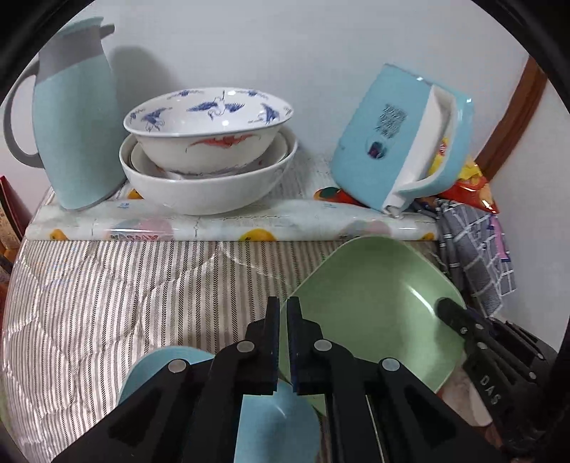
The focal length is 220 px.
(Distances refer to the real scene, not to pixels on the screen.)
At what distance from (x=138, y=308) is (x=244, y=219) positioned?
136 millimetres

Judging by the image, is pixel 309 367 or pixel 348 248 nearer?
pixel 309 367

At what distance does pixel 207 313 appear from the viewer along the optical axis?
6.98 inches

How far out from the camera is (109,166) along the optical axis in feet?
0.64

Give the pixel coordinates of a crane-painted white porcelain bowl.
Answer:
(208, 130)

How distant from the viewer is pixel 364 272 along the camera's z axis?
0.572ft

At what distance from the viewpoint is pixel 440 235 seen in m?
0.27

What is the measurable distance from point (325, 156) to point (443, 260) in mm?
261

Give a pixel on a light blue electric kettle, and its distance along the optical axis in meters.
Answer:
(395, 139), 0.210 meters

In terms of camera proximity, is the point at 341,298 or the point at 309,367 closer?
the point at 309,367

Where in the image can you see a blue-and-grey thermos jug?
[77,117]

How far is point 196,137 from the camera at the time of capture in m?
0.14

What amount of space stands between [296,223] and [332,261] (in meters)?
0.07

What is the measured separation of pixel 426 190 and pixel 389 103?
0.365ft

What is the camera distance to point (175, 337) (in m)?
0.16

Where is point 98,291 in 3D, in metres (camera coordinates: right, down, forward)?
(-0.181, 0.044, 0.157)

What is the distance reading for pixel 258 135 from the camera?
165mm

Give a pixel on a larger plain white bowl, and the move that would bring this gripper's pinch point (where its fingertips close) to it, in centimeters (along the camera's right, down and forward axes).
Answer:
(210, 188), offset (-5.4, -8.0, 2.8)

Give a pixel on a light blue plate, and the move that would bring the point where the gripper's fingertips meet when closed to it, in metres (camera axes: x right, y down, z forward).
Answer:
(274,427), offset (-0.005, 0.101, -0.007)

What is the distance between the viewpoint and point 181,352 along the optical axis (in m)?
0.13

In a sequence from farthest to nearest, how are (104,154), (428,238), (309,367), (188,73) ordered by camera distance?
(428,238) → (188,73) → (104,154) → (309,367)

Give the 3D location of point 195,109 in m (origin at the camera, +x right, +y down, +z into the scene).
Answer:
(-0.116, -0.188, 0.239)
